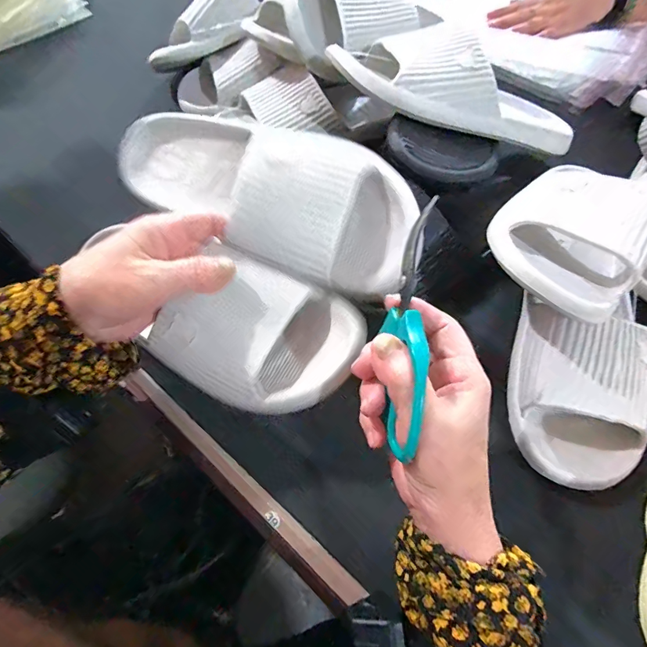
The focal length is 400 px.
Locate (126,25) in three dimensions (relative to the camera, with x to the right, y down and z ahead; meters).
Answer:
(-0.335, -0.507, 0.685)

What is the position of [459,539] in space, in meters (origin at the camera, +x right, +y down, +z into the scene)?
(0.074, 0.117, 0.219)

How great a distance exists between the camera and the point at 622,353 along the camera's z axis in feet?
1.008

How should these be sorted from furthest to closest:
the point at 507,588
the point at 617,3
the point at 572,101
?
the point at 617,3, the point at 572,101, the point at 507,588

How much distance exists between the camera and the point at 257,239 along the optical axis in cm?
27.4

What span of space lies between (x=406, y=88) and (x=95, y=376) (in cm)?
36.1

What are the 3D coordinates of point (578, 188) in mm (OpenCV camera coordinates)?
(207, -109, 326)

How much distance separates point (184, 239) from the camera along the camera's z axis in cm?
26.6

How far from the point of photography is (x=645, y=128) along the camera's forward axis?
1.569 ft

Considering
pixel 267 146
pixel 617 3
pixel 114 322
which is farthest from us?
pixel 617 3

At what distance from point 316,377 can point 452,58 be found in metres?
0.335

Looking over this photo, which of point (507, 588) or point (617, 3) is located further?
point (617, 3)

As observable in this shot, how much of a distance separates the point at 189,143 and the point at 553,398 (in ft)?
1.195

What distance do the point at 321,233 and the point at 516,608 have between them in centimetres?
24.0

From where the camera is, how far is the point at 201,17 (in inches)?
19.16

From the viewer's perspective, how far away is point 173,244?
263mm

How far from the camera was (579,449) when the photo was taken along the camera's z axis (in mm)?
318

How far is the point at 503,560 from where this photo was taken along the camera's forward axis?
0.706ft

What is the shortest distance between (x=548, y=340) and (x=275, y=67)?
44.7cm

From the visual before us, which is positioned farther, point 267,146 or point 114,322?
point 267,146

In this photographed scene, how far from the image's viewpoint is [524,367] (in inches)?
13.23

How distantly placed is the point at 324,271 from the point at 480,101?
0.261 m

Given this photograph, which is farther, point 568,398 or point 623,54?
point 623,54
